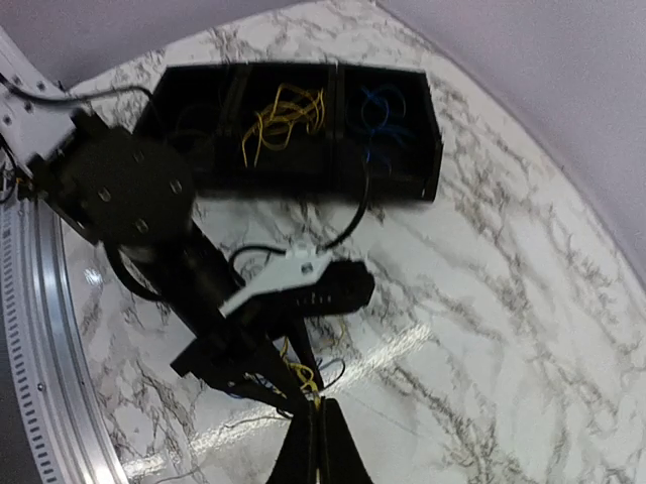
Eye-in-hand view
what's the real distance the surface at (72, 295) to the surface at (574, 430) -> 62.4 cm
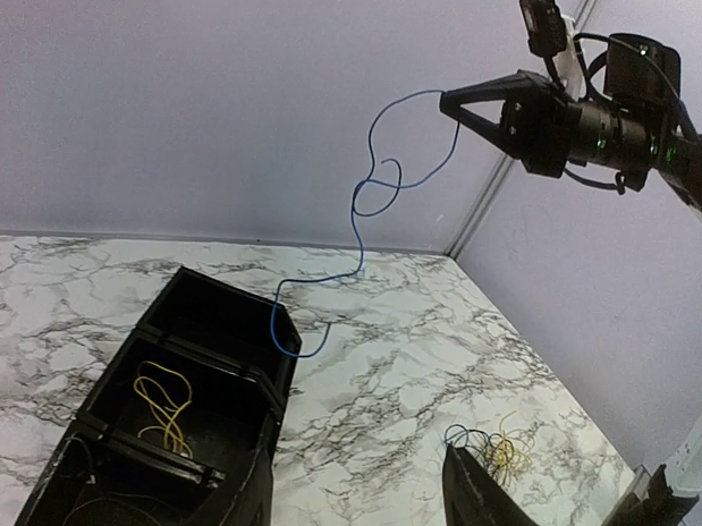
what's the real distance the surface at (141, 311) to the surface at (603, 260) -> 85.1 cm
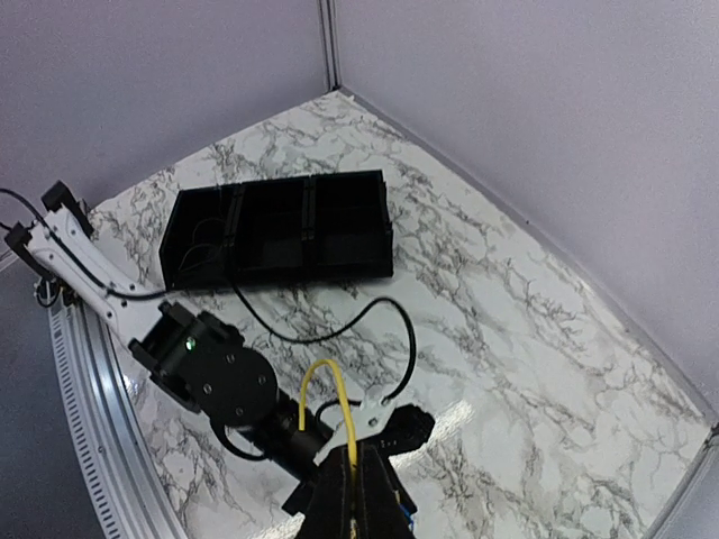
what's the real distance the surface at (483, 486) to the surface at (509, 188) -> 51.1 cm
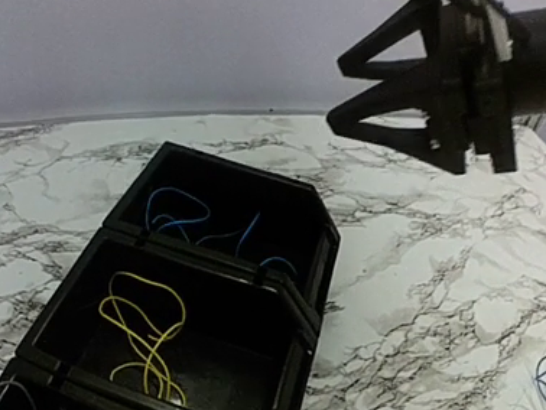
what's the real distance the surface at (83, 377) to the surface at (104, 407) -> 2.3 cm
